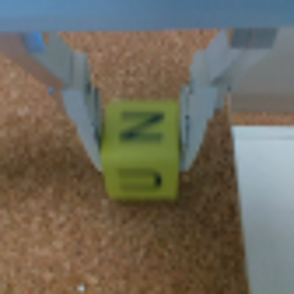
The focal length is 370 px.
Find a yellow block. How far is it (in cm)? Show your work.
Position in the image: (141, 148)
Edges: (103, 150), (176, 150)
Size in the image = 176 - 103 = 73 px
Real size ≈ 3.7 cm
Distance from the camera = focal length · real size / size in the image = 370 · 3.7 / 73 = 18.8 cm
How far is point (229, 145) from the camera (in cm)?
21.9
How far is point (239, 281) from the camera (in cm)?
17.7
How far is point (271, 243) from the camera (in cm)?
29.8
